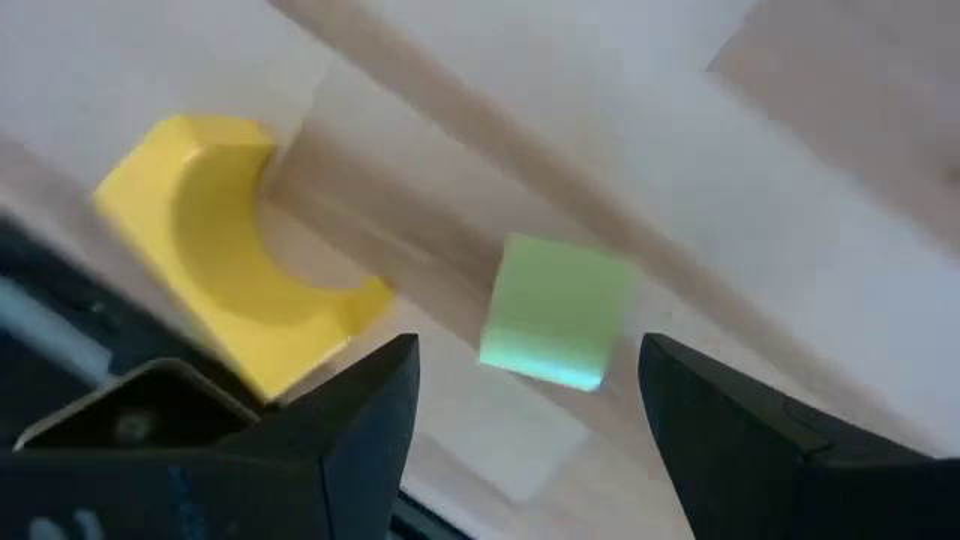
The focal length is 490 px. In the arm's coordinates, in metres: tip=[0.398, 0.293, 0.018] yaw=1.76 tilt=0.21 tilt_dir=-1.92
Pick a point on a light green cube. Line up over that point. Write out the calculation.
Light green cube: pixel (555, 312)
Going straight down, the gripper lands at: (535, 349)
Error right in the image ≈ 0.004 m
Error up in the image ≈ 0.007 m
Image right, in the arm's axes = (cos(yaw), sin(yaw)) = (cos(1.76), sin(1.76)) = (-0.188, 0.982)
Image up, in the arm's axes = (-sin(yaw), cos(yaw)) = (-0.982, -0.188)
Move = error right × image right + error up × image up = 0.004 × (-0.188, 0.982) + 0.007 × (-0.982, -0.188) = (-0.008, 0.003) m
Target = tip + move = (0.398, 0.293) + (-0.008, 0.003) = (0.390, 0.296) m
Length of the move = √((-0.008)² + 0.003²) = 0.009 m
Lined up already (within 0.02 m)? 0.009 < 0.02, so yes
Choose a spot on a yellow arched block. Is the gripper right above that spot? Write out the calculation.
Yellow arched block: pixel (237, 251)
Going straight down, the gripper lands at: (535, 349)
Error right in the image ≈ -0.080 m
Error up in the image ≈ 0.019 m
Image right, in the arm's axes = (cos(yaw), sin(yaw)) = (cos(1.76), sin(1.76)) = (-0.188, 0.982)
Image up, in the arm's axes = (-sin(yaw), cos(yaw)) = (-0.982, -0.188)
Move = error right × image right + error up × image up = -0.080 × (-0.188, 0.982) + 0.019 × (-0.982, -0.188) = (-0.004, -0.082) m
Target = tip + move = (0.398, 0.293) + (-0.004, -0.082) = (0.394, 0.211) m
Length of the move = √((-0.004)² + (-0.082)²) = 0.082 m
Lined up (within 0.02 m)? 0.082 ≥ 0.02, so no
